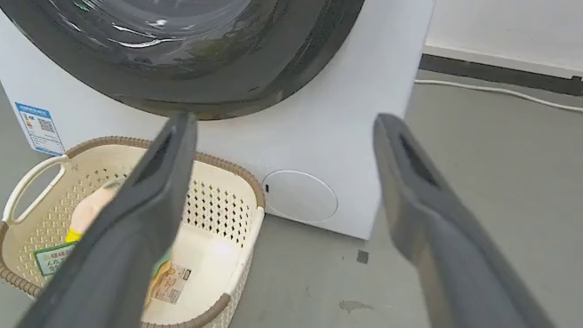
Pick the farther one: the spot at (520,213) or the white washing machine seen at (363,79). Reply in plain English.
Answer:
Between the spot at (520,213) and the white washing machine seen at (363,79), the more distant from the lens is the spot at (520,213).
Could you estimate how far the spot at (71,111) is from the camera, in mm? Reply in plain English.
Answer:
Measured from the camera, the spot at (71,111) is 651mm away.
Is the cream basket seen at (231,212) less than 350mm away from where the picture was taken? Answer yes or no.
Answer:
No.
